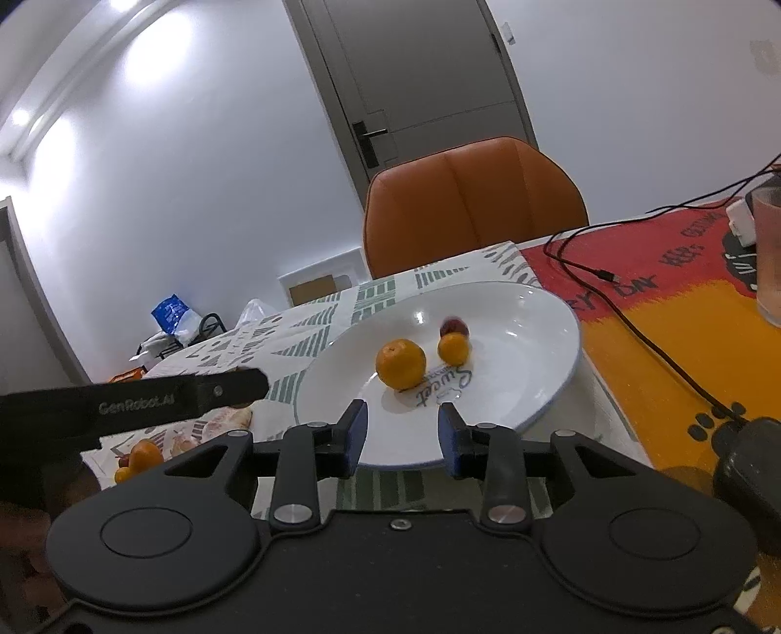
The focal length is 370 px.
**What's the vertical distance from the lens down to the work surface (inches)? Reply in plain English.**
The lens's height over the work surface is 6.7 inches.

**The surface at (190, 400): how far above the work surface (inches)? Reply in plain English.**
Measured up from the work surface, the surface at (190, 400) is at 4.5 inches.

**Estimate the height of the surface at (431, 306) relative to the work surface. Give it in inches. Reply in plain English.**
The surface at (431, 306) is 1.2 inches above the work surface.

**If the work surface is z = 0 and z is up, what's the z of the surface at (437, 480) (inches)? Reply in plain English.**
Relative to the work surface, the height of the surface at (437, 480) is 0.0 inches.

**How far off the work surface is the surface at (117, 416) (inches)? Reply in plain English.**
Relative to the work surface, the height of the surface at (117, 416) is 5.1 inches.

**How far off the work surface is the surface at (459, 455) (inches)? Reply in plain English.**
The surface at (459, 455) is 3.8 inches above the work surface.

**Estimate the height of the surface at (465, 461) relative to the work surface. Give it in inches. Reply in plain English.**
Measured up from the work surface, the surface at (465, 461) is at 3.7 inches.

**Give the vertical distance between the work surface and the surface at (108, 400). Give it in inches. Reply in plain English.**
Measured up from the work surface, the surface at (108, 400) is at 5.4 inches.

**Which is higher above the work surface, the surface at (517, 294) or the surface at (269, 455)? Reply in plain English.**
The one that's higher is the surface at (269, 455).

